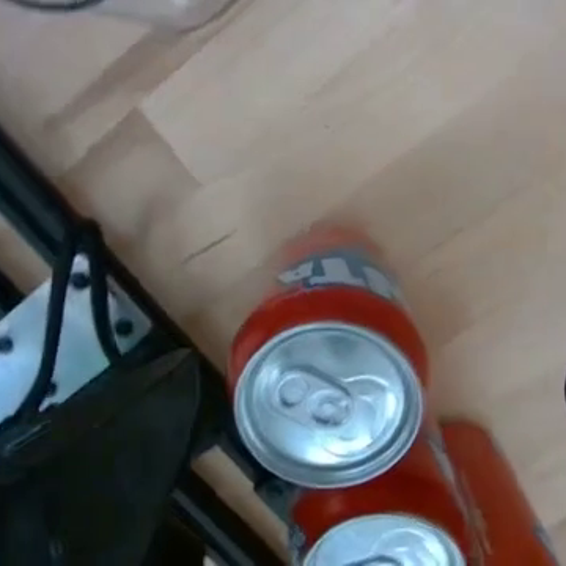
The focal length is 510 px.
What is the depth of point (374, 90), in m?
0.239
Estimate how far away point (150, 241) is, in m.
0.265
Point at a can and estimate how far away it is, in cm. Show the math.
Location: (327, 360)
Opposite edges: (234, 403), (412, 322)
Size in pixels = √((412 − 234)² + (403 − 322)²) = 196 px
True size ≈ 5.7 cm
Depth = focal length × true size / size in pixels = 510 × 5.7 / 196 = 14.8 cm
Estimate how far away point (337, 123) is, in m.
0.245
